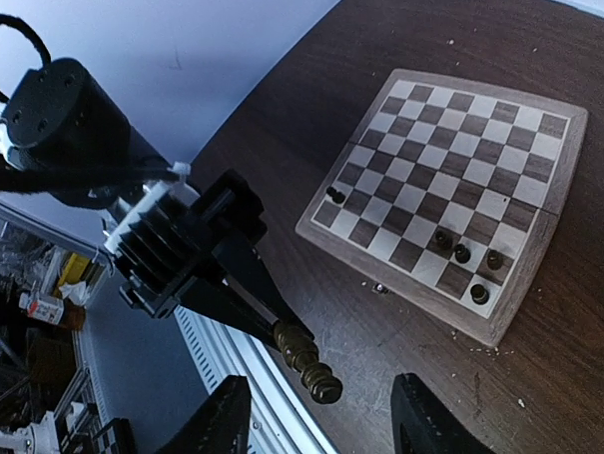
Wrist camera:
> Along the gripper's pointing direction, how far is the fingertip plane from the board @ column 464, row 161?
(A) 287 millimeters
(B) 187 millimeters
A
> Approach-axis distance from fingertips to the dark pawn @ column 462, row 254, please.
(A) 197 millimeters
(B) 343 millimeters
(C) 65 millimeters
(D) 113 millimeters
A
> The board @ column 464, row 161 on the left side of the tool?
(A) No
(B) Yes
A
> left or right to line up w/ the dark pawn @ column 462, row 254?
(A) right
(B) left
A
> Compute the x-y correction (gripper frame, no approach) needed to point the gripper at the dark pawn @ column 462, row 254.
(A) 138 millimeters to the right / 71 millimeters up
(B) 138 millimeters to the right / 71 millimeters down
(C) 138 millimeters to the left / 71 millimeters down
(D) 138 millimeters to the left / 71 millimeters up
B
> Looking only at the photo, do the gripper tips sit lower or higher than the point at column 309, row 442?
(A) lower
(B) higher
B
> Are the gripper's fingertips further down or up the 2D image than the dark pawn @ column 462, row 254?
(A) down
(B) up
A
